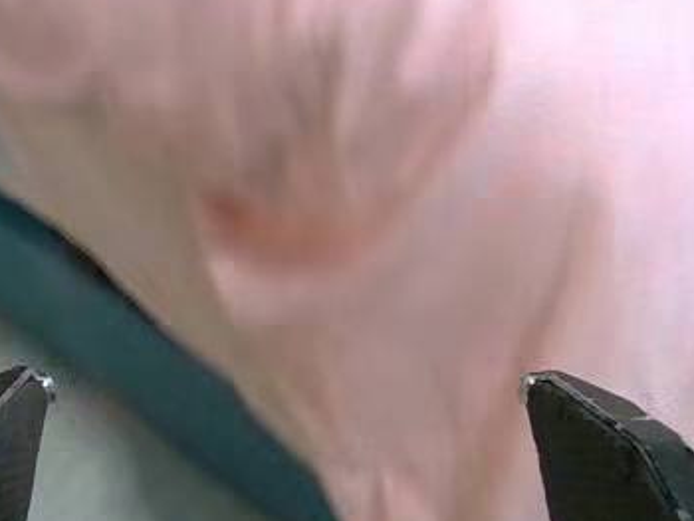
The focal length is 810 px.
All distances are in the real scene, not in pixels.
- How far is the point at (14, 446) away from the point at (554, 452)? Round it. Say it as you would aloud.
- Three inches
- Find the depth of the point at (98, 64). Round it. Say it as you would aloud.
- Eleven inches
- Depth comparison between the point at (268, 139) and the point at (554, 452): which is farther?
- The point at (268, 139)
